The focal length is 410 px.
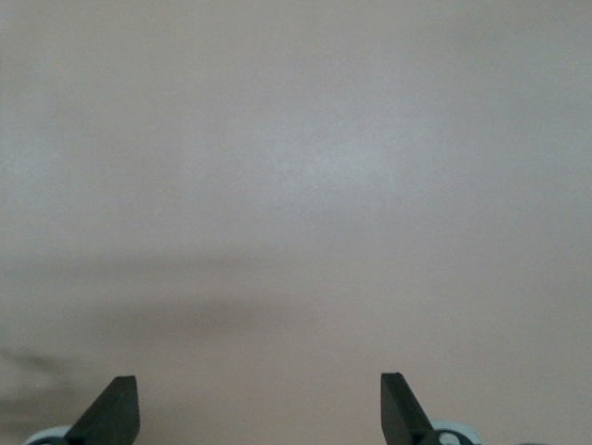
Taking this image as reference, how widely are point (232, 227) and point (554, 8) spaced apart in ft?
1.98

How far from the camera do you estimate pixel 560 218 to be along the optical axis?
0.67 meters

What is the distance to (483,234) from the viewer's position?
2.179 ft

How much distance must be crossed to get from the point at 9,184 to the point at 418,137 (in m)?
0.63

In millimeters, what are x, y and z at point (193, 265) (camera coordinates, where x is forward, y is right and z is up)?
(641, -160, -67)

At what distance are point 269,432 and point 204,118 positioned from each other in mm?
511

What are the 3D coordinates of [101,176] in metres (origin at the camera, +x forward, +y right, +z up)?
(0.625, -0.297, 0.070)

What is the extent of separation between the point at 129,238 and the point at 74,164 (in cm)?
13.9

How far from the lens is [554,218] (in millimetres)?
669

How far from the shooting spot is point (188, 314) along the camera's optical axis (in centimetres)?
64.6

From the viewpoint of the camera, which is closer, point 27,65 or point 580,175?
point 27,65

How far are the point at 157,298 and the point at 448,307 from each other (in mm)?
466

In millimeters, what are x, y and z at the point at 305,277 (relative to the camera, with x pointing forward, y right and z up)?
(653, 15, -88)

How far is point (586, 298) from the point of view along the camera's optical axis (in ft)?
2.23

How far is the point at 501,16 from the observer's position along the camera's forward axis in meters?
0.64

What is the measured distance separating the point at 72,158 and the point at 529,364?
804mm

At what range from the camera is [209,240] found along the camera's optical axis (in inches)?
25.21

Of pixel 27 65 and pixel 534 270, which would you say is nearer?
pixel 27 65

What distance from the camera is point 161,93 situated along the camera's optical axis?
2.038 ft

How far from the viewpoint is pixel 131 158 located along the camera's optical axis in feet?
2.05
